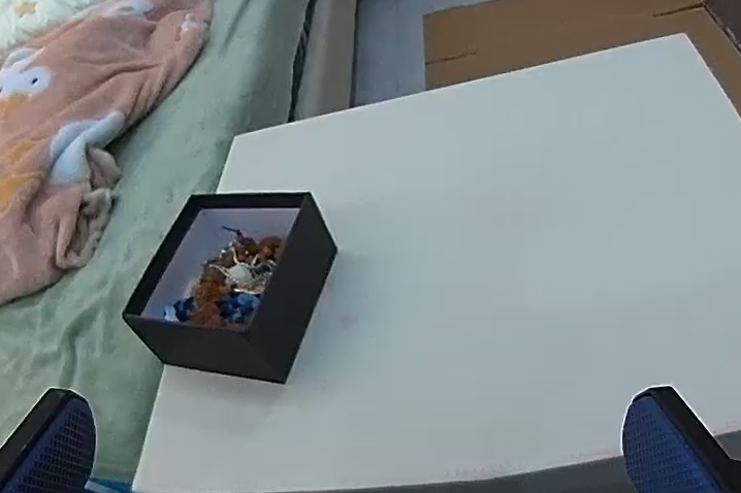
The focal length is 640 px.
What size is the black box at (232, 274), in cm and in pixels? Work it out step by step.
Real span ~ 12.8 cm
Edges: (196, 368), (264, 194)
Apparent span = sqrt((264 - 196)**2 + (368 - 194)**2) = 187 px
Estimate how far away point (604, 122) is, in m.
0.451
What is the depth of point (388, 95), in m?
1.366
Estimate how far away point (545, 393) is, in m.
0.319
